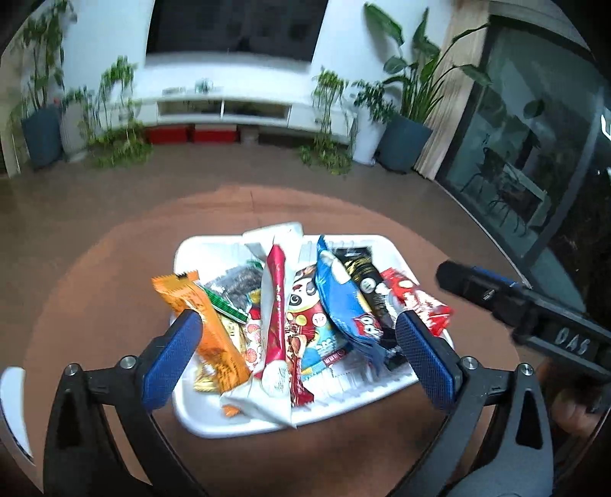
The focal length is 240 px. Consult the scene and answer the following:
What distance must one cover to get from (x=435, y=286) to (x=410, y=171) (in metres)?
2.236

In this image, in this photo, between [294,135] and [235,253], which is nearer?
[235,253]

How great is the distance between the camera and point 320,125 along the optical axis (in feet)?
5.276

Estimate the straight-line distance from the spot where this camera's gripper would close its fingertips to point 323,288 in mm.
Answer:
100

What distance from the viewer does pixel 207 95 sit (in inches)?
50.77

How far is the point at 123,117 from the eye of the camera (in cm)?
112.7

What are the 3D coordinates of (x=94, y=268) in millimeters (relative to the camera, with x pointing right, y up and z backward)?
(-261, -30, -222)

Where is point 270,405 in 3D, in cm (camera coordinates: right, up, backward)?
(-1.8, -11.4, -14.0)

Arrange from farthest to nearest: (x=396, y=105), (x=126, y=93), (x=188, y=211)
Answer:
(x=396, y=105)
(x=126, y=93)
(x=188, y=211)

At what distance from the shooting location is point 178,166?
1302mm

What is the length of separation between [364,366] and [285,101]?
1685mm

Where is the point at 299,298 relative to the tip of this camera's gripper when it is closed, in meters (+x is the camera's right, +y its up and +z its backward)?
(0.003, -0.015, -0.091)

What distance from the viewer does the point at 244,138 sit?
1.677 meters

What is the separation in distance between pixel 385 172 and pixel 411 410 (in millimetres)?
2058

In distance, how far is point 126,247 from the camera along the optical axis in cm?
26.1

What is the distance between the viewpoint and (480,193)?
75.60 inches

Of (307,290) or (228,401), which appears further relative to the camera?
(307,290)

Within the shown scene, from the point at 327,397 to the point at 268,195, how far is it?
0.337 meters

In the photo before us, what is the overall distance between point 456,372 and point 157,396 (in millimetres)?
102

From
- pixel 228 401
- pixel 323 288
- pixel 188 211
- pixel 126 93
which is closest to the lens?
pixel 228 401

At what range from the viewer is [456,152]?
78.70 inches

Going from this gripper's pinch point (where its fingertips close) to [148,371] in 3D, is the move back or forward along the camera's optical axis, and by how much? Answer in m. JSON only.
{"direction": "back", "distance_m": 0.073}

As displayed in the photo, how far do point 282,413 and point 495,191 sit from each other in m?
2.752

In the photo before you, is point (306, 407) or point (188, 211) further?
point (188, 211)

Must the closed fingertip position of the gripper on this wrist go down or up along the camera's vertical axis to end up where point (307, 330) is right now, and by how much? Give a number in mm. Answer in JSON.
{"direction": "down", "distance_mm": 41}

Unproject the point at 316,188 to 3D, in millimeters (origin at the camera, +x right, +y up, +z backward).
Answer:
(125, 359, -1444)

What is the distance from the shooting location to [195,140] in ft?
5.141
